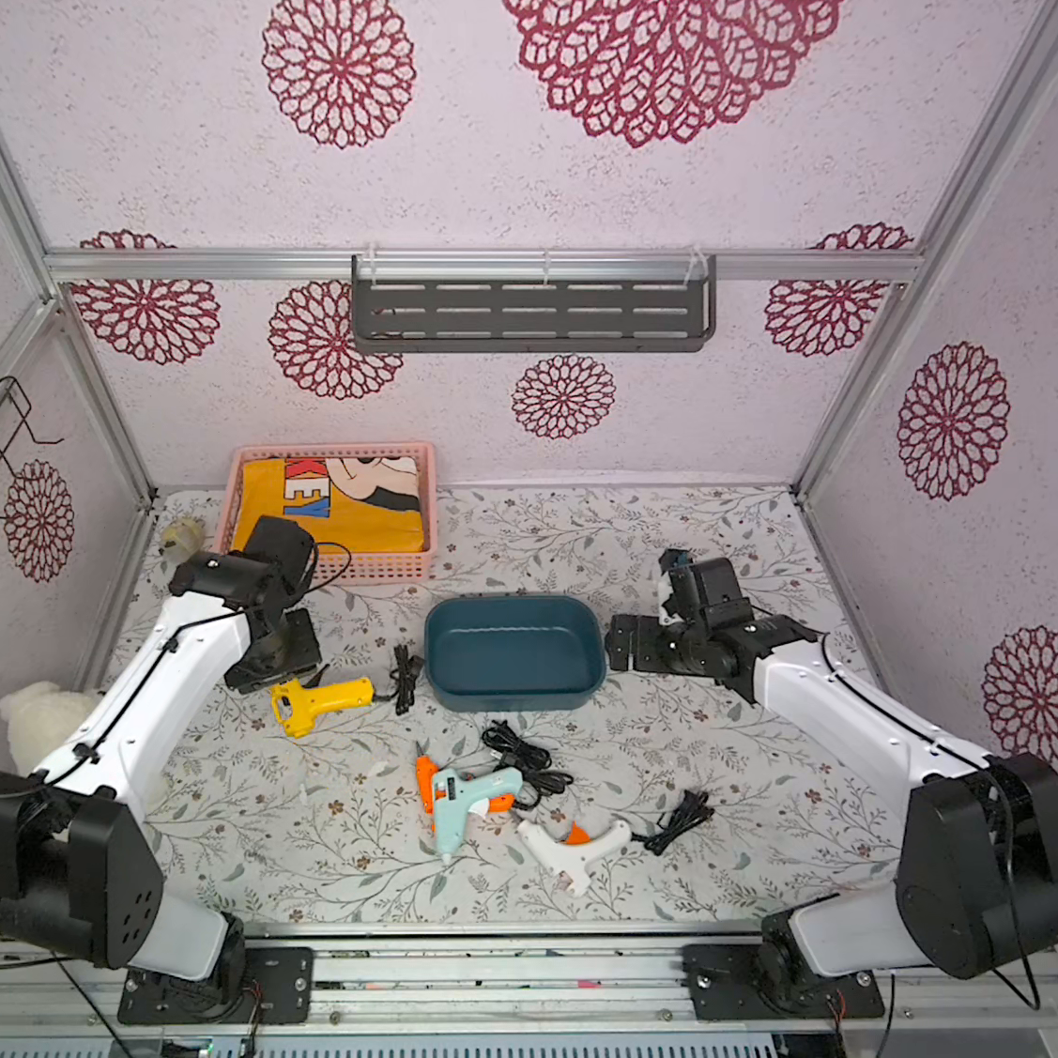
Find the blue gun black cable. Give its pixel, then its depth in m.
(534, 765), 0.891 m
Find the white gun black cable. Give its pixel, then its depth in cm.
(693, 808), 86.8 cm
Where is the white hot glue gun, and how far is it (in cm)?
(568, 861), 82.7 cm
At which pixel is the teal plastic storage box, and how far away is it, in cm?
(480, 652), 103.1 cm
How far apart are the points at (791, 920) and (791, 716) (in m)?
0.22
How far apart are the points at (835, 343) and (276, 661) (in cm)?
96.2
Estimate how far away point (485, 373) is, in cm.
111.5
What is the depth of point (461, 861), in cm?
84.5
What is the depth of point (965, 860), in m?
0.43
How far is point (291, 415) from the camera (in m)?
1.16
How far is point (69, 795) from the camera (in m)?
0.44
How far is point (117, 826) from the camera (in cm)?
41.3
